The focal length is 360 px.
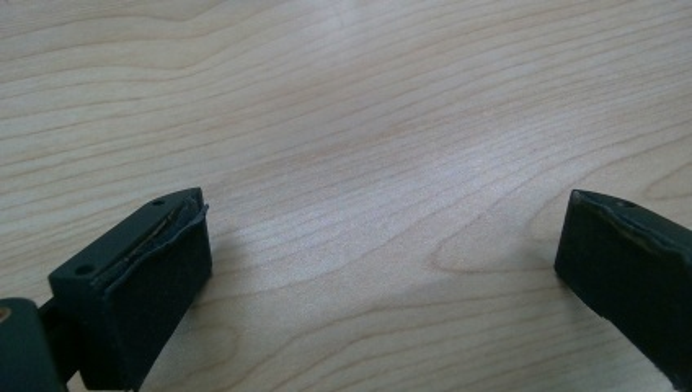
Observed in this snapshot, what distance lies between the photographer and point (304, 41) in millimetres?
143

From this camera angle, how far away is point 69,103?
0.443 feet

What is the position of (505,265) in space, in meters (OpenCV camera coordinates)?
(0.053, 0.023, 0.117)

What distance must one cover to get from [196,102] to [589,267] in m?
0.136

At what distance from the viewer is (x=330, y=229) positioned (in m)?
0.120

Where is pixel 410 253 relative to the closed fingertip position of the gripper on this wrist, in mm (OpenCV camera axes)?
(12, 12, 4)

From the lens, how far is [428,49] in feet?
0.462

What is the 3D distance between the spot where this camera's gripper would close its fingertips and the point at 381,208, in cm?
1.0

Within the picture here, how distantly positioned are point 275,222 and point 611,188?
0.120 meters

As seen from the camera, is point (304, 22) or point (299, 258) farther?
point (304, 22)

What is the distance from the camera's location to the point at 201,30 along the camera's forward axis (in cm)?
14.4

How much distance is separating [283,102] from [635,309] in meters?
0.120

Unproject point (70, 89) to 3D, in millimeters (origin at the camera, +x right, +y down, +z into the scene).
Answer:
(-108, -42, 137)

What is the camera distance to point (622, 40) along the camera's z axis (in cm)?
14.3

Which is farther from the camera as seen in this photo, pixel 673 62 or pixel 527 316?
pixel 673 62

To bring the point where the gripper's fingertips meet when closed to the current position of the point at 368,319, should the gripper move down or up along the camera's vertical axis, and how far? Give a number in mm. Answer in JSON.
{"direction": "down", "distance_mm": 31}

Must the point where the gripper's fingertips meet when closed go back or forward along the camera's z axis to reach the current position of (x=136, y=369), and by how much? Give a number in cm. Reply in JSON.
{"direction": "back", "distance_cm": 4.8}

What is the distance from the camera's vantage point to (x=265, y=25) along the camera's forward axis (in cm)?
14.4

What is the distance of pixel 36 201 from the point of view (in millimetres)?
122

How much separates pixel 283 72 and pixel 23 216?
104mm

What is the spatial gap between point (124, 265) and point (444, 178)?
10.0 centimetres

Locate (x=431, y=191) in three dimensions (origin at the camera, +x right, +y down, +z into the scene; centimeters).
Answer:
(3.0, -0.2, 12.5)

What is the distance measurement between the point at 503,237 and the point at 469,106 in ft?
0.168

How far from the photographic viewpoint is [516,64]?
0.140m
